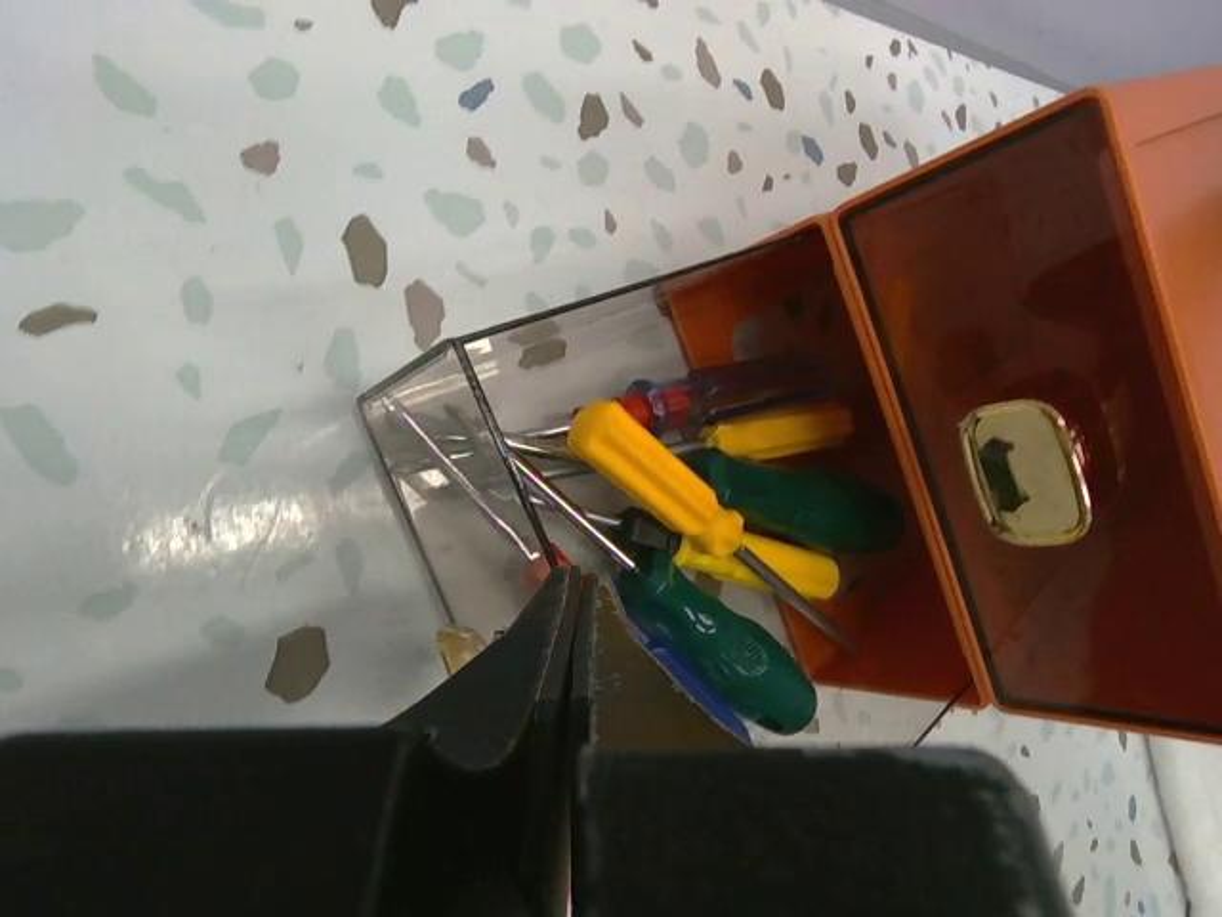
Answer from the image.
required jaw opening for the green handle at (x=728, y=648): 2.2 centimeters.
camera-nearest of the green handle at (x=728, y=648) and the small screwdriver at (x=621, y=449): The small screwdriver.
